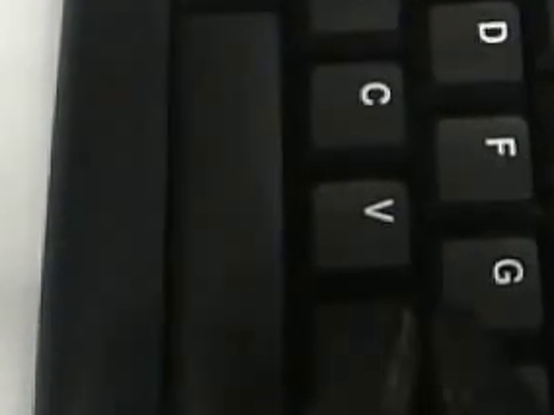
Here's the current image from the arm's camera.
Question: Please verify whether the lens is less than 19 centimetres from pixel (356, 117).
Answer: Yes.

Question: What's the 3D distance pixel (492, 217) to pixel (127, 82)? No need to be exact. Say it as you would aloud.
Answer: Six centimetres.

Question: What distance is pixel (127, 82) from the camera at? No need to be exact. Say it as you would aloud.
Answer: Sixteen centimetres.

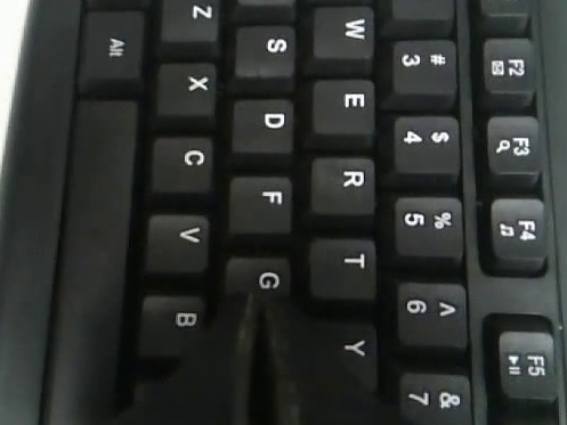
Question: Please verify whether the lens is less than 5 centimetres from pixel (484, 377).
Answer: No.

Question: What's the 3D distance pixel (484, 377) to pixel (200, 124)? No need to be exact. Say it as you would aloud.
Answer: Eight centimetres.

Question: What distance is pixel (452, 348) from the camera at? No need to be exact. Say it as you would aloud.
Answer: Twelve centimetres.

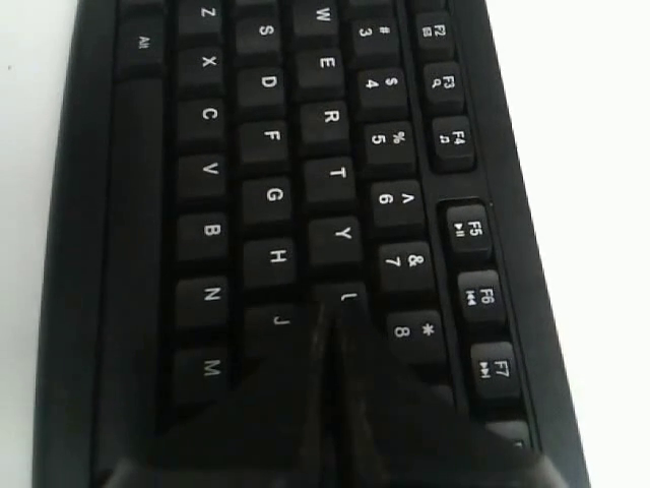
Question: Please verify whether the lens is less than 8.9 centimetres from pixel (262, 317).
Answer: No.

Question: What's the 3D distance pixel (360, 85) to pixel (603, 160)? No need to be exact. Say it as you would aloud.
Answer: Nine centimetres.

Question: What distance is pixel (29, 282) from the camera at? No need to be exact. Say it as you would aloud.
Answer: Sixteen centimetres.

